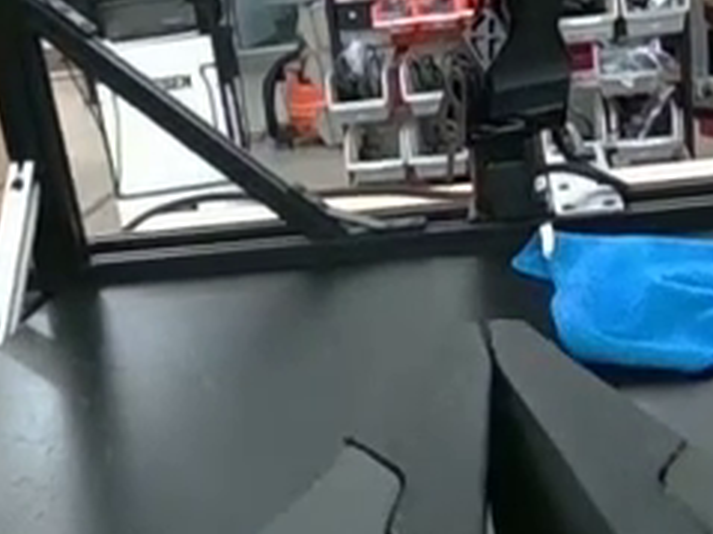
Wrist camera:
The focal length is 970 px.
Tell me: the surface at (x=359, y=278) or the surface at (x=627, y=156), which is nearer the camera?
the surface at (x=359, y=278)
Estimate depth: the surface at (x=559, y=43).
0.66 m
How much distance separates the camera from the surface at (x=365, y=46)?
2.56 m
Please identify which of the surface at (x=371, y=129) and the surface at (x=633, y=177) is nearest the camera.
the surface at (x=633, y=177)
